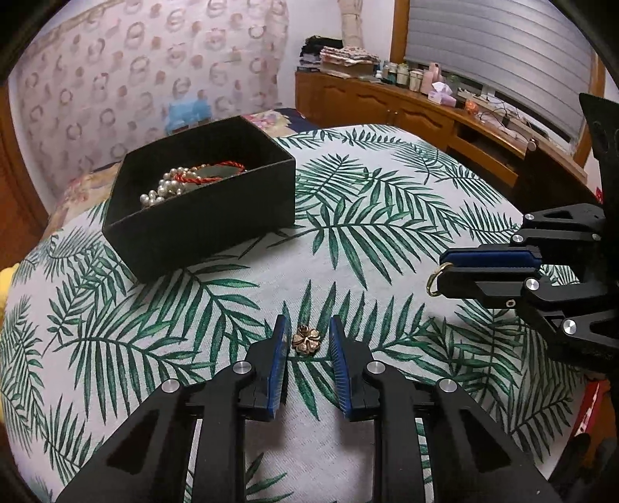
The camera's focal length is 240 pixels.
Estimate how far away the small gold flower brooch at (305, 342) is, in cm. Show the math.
Actual size ≈ 1.7 cm
Endpoints: (305, 355), (307, 325)
Size in the image = √((307 − 305)² + (355 − 325)²) = 30 px
Distance from the camera = focal length × actual size / size in the image = 240 × 1.7 / 30 = 13.6 cm
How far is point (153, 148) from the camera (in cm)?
17.6
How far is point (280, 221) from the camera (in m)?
0.174
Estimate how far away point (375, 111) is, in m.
1.238
